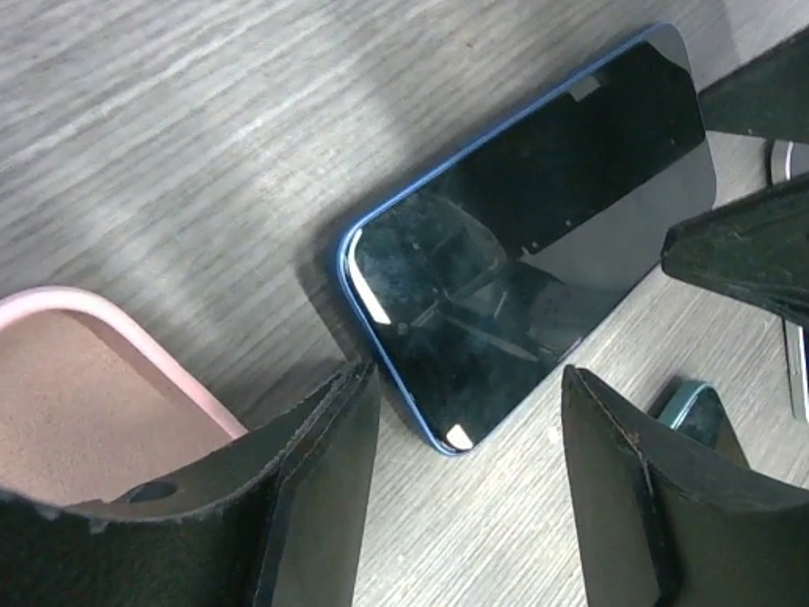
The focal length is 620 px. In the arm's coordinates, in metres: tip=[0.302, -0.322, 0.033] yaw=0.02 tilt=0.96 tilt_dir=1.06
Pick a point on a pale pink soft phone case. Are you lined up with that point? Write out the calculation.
Pale pink soft phone case: pixel (91, 413)
Going straight down, the gripper lands at: (442, 370)
Gap right in the picture ~ -0.077 m
Gap up in the picture ~ 0.000 m
Picture right, in the arm's axes = (cos(yaw), sin(yaw)) = (cos(0.02), sin(0.02)) = (1.000, 0.020)
Picture up, in the arm's axes = (-sin(yaw), cos(yaw)) = (-0.020, 1.000)
Move = gap right * picture right + gap up * picture up = -0.077 * (1.000, 0.020) + 0.000 * (-0.020, 1.000) = (-0.077, -0.002) m
Target = tip + move = (0.302, -0.322) + (-0.077, -0.002) = (0.225, -0.324) m
Length of the move = sqrt((-0.077)**2 + (-0.002)**2) = 0.077 m
Lined up (within 0.02 m)? 0.077 >= 0.02, so no
